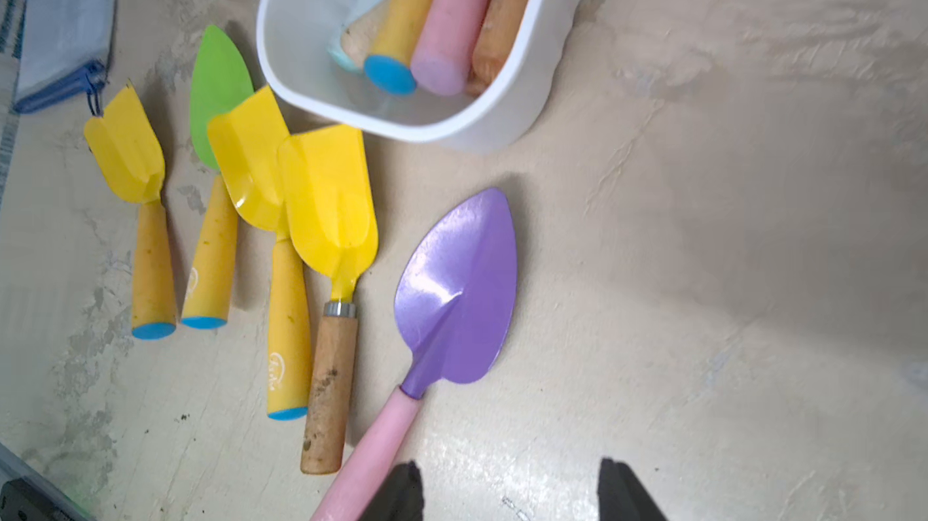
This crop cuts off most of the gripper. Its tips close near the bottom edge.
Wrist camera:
Q1. Advance the TCP 21 centimeters along its approach direction: would it remain short of the wooden handle? (yes/no)
A1. No.

Q2. Is the wooden handle rightward of where the gripper currently is? (yes/no)
A2. No.

Q3. In which lateral direction, left or right, does the purple shovel sit relative to the gripper?
A3. left

Q4. Give me the range from the camera to the purple shovel. Answer in cm.
A4. 24.8

